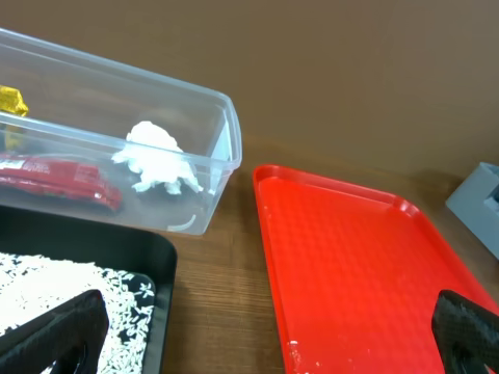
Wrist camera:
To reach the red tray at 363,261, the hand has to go right.
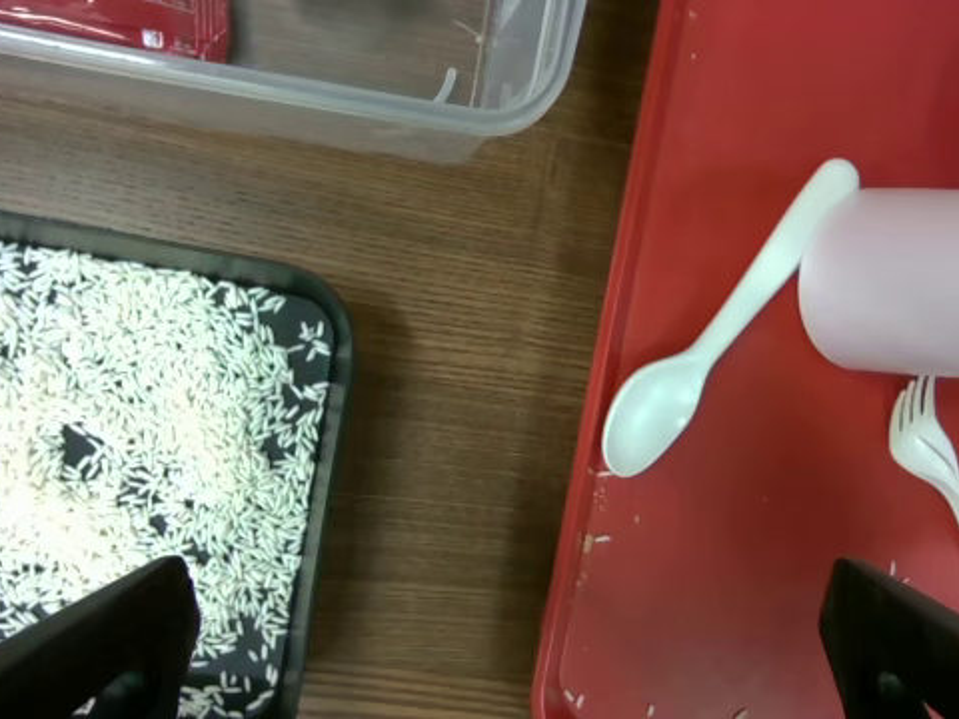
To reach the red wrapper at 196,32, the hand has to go left.
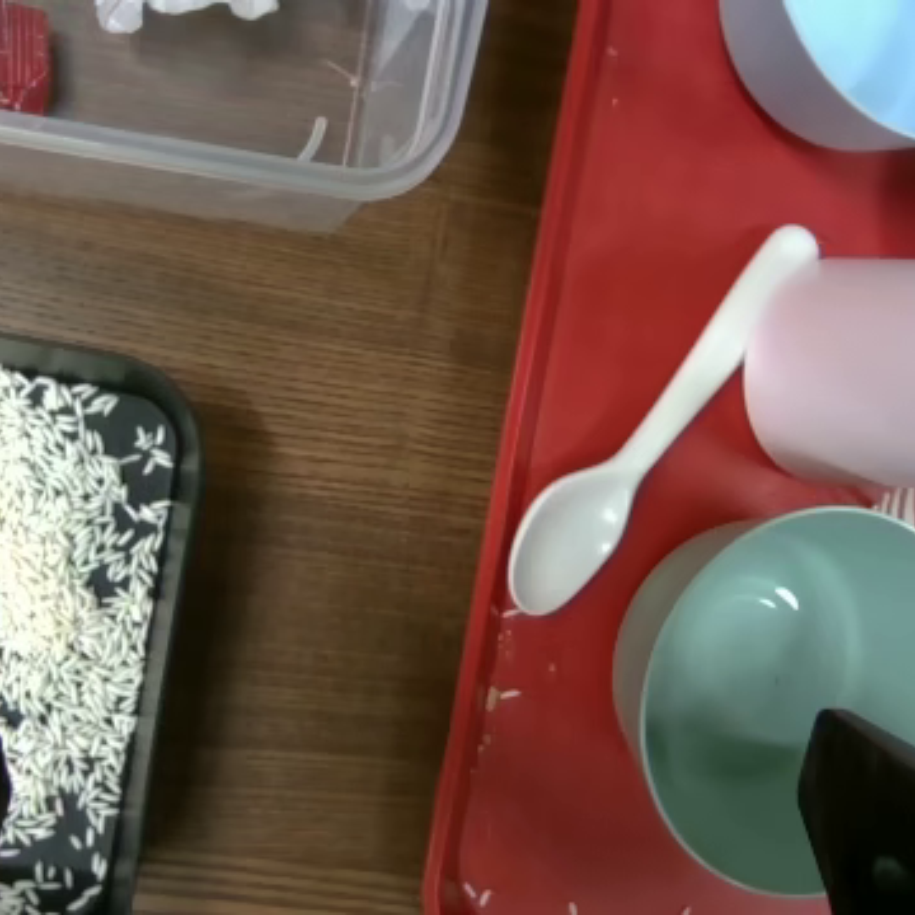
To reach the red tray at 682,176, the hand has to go right.
